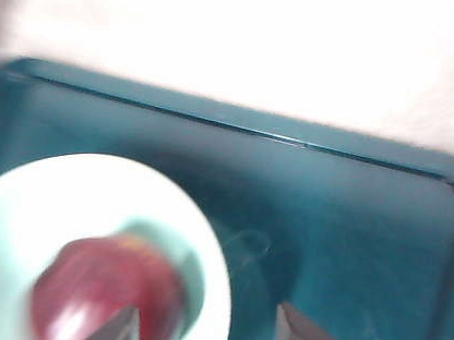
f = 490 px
Q1. To get the plum out of the picture by the longest sideways route, do I slide it right or left?
A1. right

Q2. Would tapping the plum from the right move it closer to the middle of the image?
A2. no

